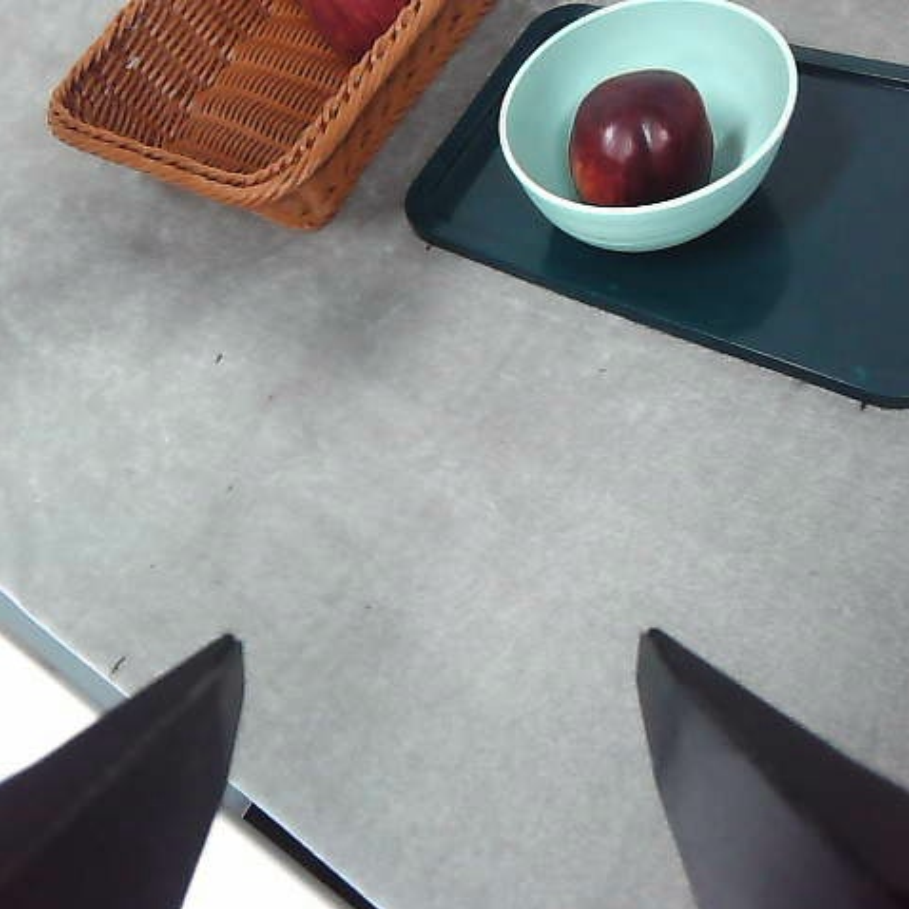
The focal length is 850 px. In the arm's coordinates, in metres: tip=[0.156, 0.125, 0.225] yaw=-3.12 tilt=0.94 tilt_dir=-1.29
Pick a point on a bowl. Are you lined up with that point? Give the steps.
Bowl: at (731, 191)
Where the gripper would land, going straight down: (639, 830)
Error right in the image ≈ 0.068 m
Error up in the image ≈ 0.220 m
Image right, in the arm's axes = (cos(yaw), sin(yaw)) = (cos(-3.12), sin(-3.12)) = (-1.000, -0.022)
Image up, in the arm's axes = (-sin(yaw), cos(yaw)) = (0.022, -1.000)
Move = error right * image right + error up * image up = 0.068 * (-1.000, -0.022) + 0.220 * (0.022, -1.000) = (-0.063, -0.221) m
Goal = tip + move = (0.156, 0.125) + (-0.063, -0.221) = (0.093, -0.096) m
Distance to move = sqrt((-0.063)^2 + (-0.221)^2) = 0.230 m
Lined up (within 0.02 m)? 0.230 >= 0.02, so no
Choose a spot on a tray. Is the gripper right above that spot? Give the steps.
Tray: at (879, 248)
Where the gripper would land, going straight down: (639, 830)
Error right in the image ≈ 0.124 m
Error up in the image ≈ 0.217 m
Image right, in the arm's axes = (cos(yaw), sin(yaw)) = (cos(-3.12), sin(-3.12)) = (-1.000, -0.022)
Image up, in the arm's axes = (-sin(yaw), cos(yaw)) = (0.022, -1.000)
Move = error right * image right + error up * image up = 0.124 * (-1.000, -0.022) + 0.217 * (0.022, -1.000) = (-0.119, -0.220) m
Goal = tip + move = (0.156, 0.125) + (-0.119, -0.220) = (0.037, -0.095) m
Distance to move = sqrt((-0.119)^2 + (-0.220)^2) = 0.250 m
Lined up (within 0.02 m)? 0.250 >= 0.02, so no
